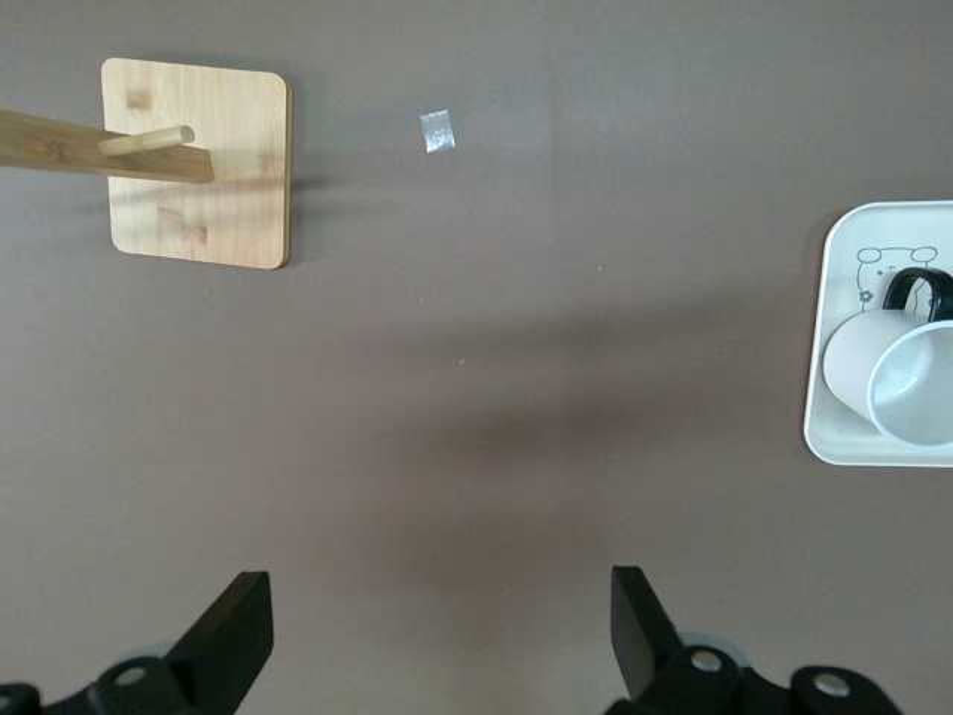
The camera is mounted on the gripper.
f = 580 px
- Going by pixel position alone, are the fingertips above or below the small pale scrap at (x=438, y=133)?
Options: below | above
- below
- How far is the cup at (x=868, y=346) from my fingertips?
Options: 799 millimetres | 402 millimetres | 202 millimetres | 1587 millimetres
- 402 millimetres
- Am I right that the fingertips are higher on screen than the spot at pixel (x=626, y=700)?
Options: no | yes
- yes
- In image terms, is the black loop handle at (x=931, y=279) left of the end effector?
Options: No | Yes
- No
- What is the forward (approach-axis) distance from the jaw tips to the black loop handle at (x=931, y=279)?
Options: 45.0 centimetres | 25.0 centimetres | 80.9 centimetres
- 25.0 centimetres
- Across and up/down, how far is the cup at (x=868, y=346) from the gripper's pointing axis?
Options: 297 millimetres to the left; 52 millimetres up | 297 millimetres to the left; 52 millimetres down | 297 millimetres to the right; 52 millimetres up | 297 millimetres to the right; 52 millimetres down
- 297 millimetres to the right; 52 millimetres up
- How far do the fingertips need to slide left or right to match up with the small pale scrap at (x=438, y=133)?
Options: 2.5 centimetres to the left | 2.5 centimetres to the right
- 2.5 centimetres to the left
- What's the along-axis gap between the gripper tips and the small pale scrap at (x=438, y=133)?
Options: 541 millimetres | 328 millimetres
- 328 millimetres
